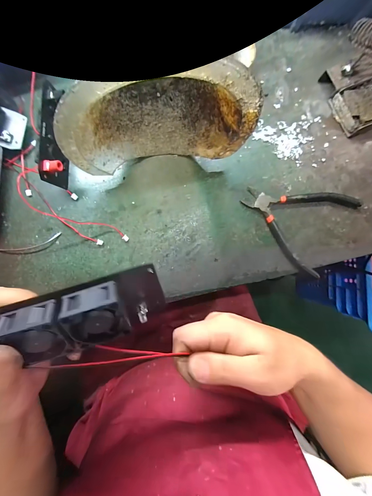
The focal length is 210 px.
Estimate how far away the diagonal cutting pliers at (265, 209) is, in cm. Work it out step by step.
Opposite edges: (240, 202), (361, 202)
True size across the view ≈ 17.4 cm
Size in pixels = 361 - 240 = 121 px
Depth = focal length · true size / size in pixels = 210 · 17.4 / 121 = 30.2 cm
